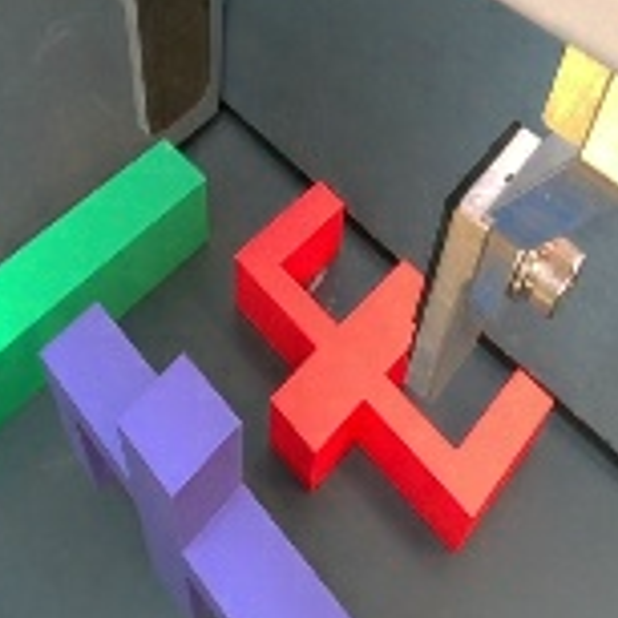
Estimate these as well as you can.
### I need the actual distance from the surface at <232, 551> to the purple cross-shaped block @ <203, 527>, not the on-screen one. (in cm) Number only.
1.2

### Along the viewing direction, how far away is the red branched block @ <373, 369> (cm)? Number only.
31.1

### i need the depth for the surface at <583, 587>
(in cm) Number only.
30.0

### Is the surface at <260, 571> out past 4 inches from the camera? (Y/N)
Y

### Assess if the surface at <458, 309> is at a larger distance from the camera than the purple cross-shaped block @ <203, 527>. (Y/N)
N

